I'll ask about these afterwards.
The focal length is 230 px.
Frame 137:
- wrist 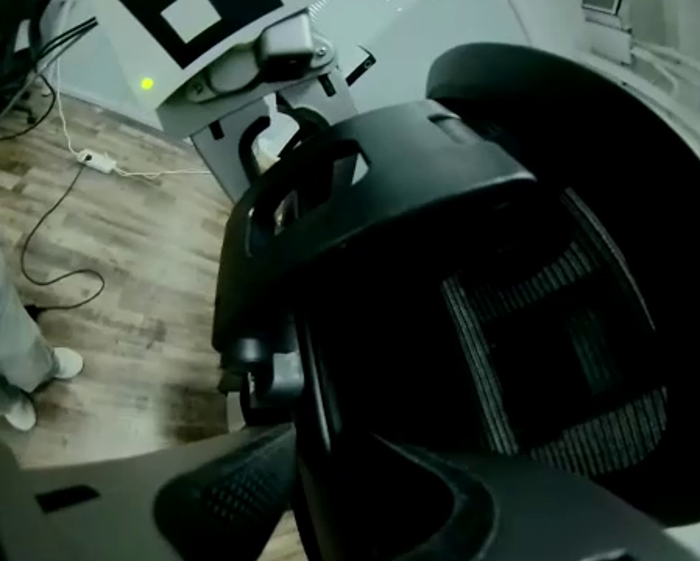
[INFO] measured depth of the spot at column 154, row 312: 0.819m
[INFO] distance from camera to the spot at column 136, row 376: 0.641m
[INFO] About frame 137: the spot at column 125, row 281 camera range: 0.775m
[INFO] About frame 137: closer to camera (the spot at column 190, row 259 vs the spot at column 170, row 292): the spot at column 170, row 292
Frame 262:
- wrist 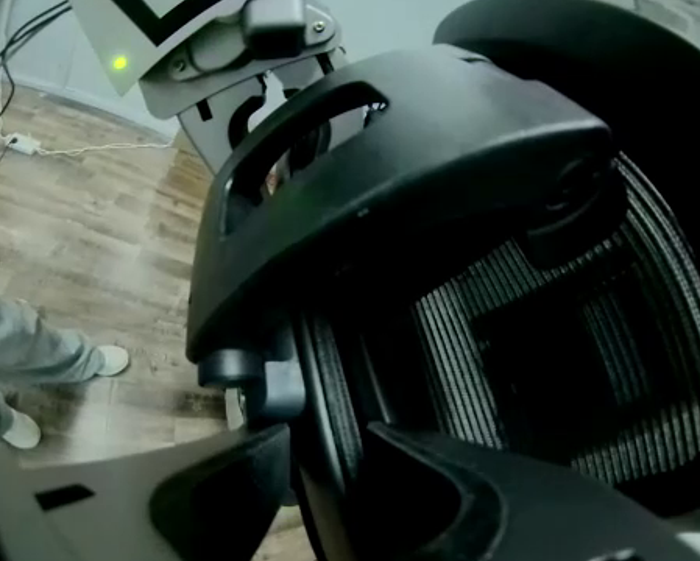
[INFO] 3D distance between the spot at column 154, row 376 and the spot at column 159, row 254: 0.593m
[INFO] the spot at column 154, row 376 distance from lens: 0.675m
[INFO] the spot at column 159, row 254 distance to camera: 0.939m
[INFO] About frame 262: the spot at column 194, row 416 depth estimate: 0.700m
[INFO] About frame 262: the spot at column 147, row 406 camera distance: 0.598m
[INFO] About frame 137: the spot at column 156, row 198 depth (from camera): 1.088m
